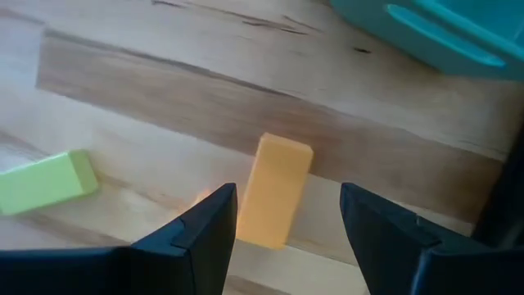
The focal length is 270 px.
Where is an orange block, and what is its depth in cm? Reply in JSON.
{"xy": [284, 156], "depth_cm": 14.5}
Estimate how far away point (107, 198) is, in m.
0.185
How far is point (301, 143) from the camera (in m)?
0.170
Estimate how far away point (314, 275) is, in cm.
18.7
